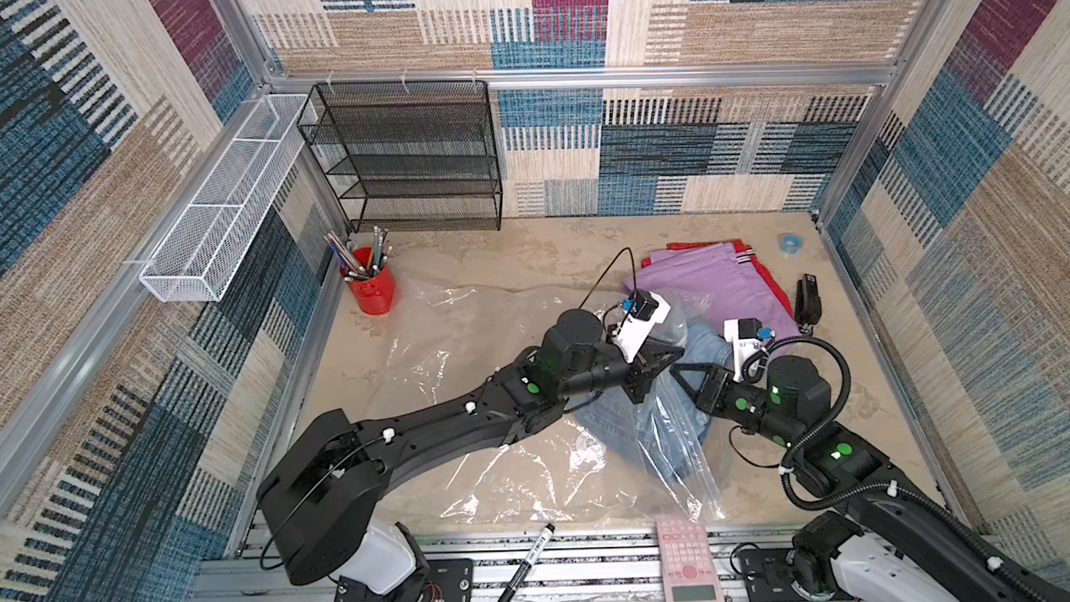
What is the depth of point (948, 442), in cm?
88.6
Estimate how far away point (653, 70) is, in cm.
96.5
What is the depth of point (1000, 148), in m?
0.755
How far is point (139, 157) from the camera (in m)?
0.672
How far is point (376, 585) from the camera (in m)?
0.602
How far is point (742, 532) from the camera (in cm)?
82.5
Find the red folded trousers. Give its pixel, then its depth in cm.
(741, 249), 110.5 cm
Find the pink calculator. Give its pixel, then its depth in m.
(693, 585), 0.741 m
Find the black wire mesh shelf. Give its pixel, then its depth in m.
(405, 155), 1.118 m
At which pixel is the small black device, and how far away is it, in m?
(807, 313), 1.001 m
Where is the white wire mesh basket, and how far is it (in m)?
(203, 250), 0.725 m
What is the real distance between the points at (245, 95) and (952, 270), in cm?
128.0
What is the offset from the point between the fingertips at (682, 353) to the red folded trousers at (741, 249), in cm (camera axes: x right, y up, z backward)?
21.8, 16.6, -37.6
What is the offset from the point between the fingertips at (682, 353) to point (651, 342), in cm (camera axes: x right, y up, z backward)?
-5.1, 2.1, 3.1
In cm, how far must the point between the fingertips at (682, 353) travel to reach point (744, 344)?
8.7
